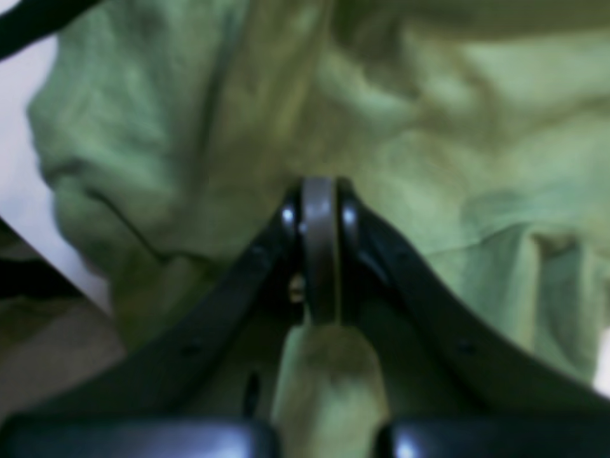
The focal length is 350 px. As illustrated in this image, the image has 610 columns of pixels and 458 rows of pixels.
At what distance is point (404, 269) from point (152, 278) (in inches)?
4.26

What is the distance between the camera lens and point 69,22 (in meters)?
0.18

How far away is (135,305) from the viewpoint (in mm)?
143

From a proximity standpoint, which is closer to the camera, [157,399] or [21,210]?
[157,399]

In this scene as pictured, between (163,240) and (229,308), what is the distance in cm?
8.5

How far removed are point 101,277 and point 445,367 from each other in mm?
146

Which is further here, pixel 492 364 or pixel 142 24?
pixel 142 24

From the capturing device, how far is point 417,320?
0.06 meters

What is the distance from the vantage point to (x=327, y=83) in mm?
153

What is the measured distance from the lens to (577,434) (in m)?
0.04

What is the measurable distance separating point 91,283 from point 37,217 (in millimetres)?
49

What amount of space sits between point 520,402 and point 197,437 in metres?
0.04

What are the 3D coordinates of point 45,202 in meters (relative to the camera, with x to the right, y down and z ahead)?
(-0.120, -0.012, 0.171)

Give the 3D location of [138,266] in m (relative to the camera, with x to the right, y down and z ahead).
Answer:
(-0.067, 0.015, 0.146)

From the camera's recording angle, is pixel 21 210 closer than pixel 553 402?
No

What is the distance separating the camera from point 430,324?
60mm

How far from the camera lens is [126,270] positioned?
147 millimetres

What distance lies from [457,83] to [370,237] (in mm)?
101

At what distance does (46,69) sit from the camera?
0.18m

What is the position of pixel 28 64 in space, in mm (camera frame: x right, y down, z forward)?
(-136, -81, 182)

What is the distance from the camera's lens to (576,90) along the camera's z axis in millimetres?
139
